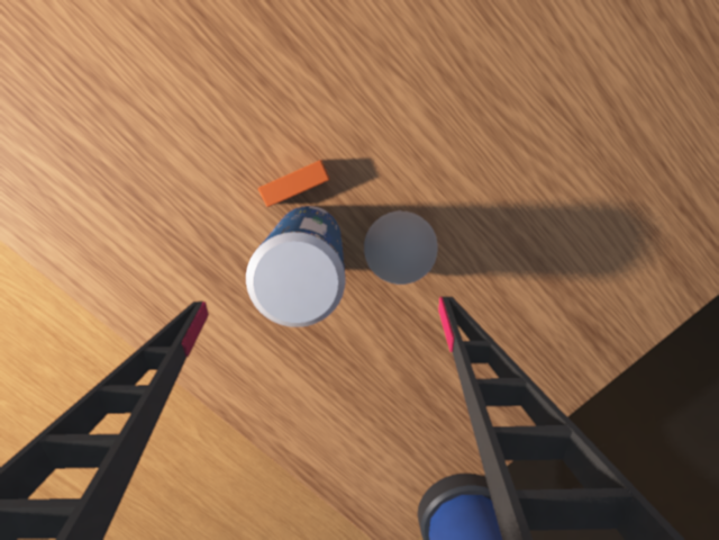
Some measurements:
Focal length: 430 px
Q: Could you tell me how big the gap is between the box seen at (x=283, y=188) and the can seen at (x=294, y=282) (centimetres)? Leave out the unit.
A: 1.0
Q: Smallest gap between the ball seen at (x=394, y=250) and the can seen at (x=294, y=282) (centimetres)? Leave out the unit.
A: 1.7
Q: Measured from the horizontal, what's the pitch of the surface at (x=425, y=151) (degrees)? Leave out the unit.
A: 0
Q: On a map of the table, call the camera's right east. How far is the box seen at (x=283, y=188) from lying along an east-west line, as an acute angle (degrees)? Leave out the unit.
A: 23
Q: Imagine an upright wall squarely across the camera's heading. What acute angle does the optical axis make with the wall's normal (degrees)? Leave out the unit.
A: 75
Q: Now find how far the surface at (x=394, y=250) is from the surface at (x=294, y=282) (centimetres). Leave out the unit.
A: 10.2
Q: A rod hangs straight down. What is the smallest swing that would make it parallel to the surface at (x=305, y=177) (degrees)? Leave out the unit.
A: 90
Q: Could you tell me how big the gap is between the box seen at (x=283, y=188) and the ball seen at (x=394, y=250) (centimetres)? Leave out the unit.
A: 4.7
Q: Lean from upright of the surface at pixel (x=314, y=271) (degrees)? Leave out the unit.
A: 90
